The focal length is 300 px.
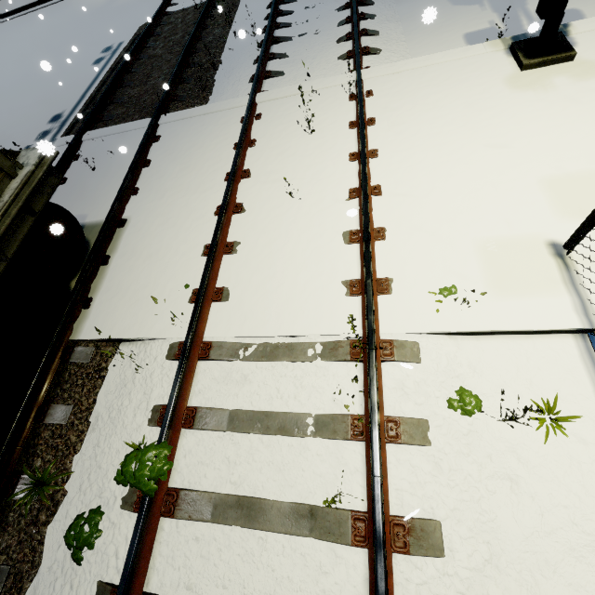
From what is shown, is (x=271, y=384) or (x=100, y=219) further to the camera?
(x=100, y=219)

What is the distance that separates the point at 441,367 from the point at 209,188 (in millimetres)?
4417

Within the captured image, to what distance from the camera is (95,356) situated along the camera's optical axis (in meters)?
4.05

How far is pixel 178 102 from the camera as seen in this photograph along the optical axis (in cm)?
698

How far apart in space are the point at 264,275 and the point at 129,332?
6.43 feet

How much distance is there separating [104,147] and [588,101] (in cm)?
870

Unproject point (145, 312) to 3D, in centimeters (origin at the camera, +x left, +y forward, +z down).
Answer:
(208, 408, 21)

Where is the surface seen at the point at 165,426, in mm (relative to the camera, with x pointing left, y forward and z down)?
(1341, 3033, 1313)

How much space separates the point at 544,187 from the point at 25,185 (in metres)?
6.28

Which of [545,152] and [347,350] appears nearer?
[347,350]

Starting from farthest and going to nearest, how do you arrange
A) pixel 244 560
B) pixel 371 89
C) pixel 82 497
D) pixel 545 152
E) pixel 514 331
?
pixel 371 89 > pixel 545 152 > pixel 82 497 > pixel 514 331 > pixel 244 560

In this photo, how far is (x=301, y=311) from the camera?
3521 millimetres

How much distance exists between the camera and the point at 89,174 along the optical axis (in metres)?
6.23

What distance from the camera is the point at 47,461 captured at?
3.48 meters

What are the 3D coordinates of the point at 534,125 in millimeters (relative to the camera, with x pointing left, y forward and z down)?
(-3209, 4035, -2339)

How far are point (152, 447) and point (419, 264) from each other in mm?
3349

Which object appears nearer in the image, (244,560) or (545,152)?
(244,560)

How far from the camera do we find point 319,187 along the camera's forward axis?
14.5 feet

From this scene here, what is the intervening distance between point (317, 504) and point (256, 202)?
12.9ft

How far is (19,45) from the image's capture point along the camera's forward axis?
14.1 m

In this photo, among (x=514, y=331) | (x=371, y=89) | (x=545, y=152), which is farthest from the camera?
(x=371, y=89)

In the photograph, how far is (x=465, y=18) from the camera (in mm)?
6199

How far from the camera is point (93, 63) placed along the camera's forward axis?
1036 cm
